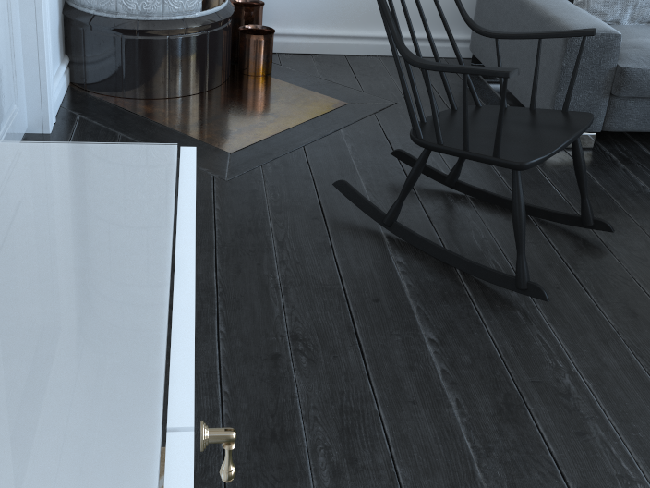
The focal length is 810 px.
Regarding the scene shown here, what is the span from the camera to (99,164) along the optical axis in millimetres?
10116

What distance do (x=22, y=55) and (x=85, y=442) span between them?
7.10 metres

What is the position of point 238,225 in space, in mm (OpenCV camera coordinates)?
(-266, -59, 2508)

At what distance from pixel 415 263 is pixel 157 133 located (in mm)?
1201

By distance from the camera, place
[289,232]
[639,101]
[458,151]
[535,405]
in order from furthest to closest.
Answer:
[639,101] → [289,232] → [458,151] → [535,405]

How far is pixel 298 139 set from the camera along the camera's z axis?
311cm

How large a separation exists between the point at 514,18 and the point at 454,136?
1338 millimetres

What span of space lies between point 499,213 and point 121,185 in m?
8.07

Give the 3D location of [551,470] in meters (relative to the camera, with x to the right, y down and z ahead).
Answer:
(0.46, 0.46, 1.77)

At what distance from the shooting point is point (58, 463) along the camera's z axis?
899 centimetres

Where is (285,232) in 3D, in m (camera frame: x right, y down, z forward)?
(-0.12, -0.04, 2.49)

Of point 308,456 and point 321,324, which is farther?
point 321,324

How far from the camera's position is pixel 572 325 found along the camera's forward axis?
221 centimetres

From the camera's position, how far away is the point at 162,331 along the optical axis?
973 centimetres

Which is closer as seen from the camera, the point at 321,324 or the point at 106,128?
the point at 321,324

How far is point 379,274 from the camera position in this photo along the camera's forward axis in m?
2.34

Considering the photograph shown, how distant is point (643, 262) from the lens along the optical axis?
252 cm

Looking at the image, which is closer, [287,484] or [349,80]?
[287,484]

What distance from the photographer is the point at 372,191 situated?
2777 millimetres

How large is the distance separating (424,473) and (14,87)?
6.19 feet

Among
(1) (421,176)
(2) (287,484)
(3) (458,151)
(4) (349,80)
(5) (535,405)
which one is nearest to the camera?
(2) (287,484)

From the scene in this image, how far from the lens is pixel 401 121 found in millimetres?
3349

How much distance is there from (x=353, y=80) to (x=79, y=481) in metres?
6.73
